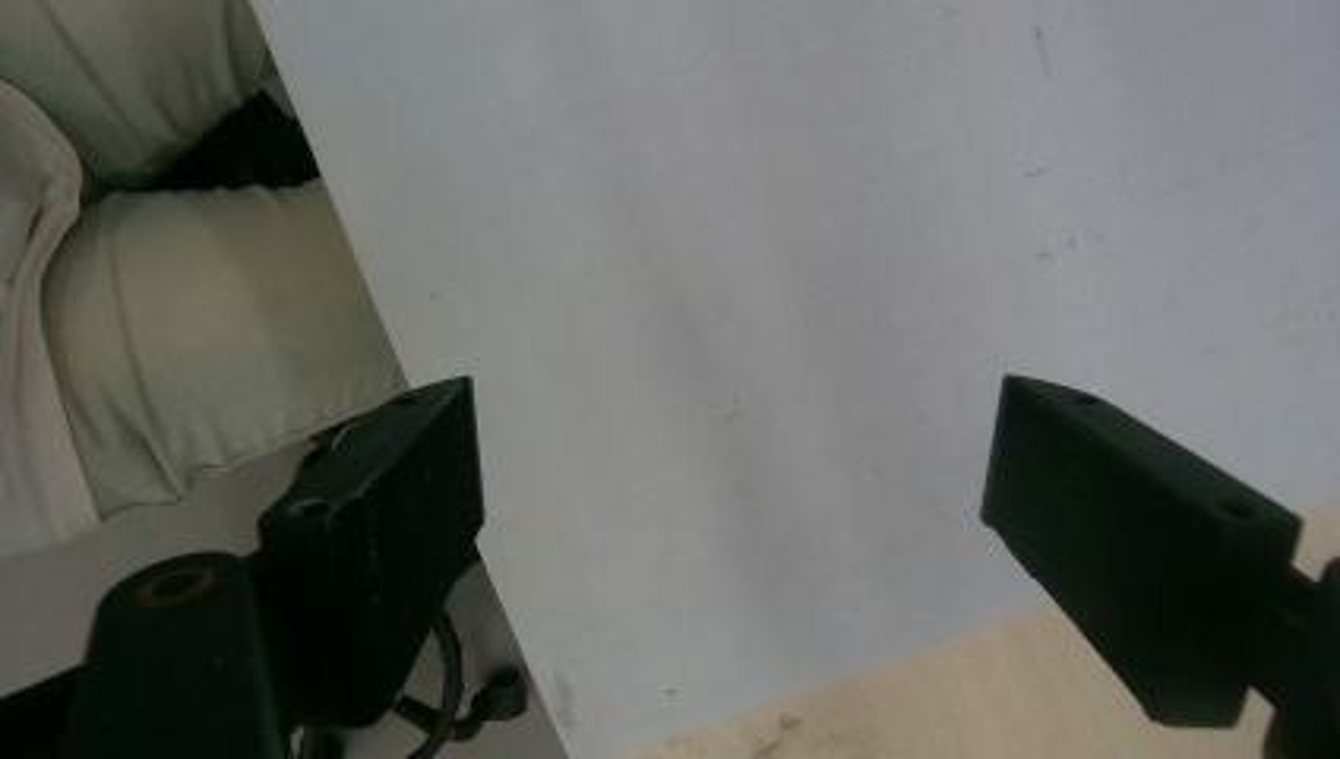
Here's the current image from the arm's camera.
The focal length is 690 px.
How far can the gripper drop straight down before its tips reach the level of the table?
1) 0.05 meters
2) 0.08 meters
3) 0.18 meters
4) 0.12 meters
4
